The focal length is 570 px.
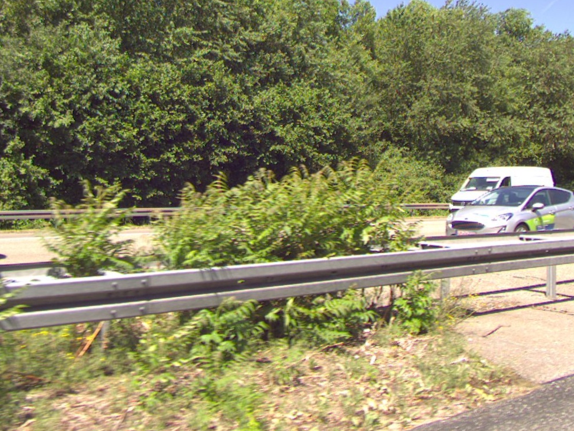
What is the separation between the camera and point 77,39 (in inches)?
1017

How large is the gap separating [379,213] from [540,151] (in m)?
55.6

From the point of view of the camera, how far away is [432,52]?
4399cm

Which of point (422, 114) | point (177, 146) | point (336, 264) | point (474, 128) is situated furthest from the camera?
point (474, 128)

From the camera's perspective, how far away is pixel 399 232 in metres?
5.96

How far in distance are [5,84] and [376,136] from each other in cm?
2744

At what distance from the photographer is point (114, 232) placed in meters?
4.58

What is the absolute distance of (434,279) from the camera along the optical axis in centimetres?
595

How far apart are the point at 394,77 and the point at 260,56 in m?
12.3

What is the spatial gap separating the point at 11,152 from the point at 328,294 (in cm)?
2237

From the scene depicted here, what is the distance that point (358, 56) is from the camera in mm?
42231

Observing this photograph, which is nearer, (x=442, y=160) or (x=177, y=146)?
(x=177, y=146)

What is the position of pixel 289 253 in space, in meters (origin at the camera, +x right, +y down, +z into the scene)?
(0.01, 0.32, 5.21)

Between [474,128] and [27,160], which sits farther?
[474,128]

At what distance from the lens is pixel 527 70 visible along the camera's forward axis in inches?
2152

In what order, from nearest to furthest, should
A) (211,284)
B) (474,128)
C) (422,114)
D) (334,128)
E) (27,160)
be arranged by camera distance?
(211,284), (27,160), (334,128), (422,114), (474,128)

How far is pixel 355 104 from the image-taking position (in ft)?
128

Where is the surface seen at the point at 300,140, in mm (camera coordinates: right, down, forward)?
(713, -4038, 32435)

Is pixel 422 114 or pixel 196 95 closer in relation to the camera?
pixel 196 95

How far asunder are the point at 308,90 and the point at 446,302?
99.3 ft

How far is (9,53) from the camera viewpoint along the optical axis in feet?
80.6

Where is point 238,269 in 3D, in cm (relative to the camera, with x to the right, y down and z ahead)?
(-39, 42, 461)

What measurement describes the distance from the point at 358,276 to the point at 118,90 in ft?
78.0
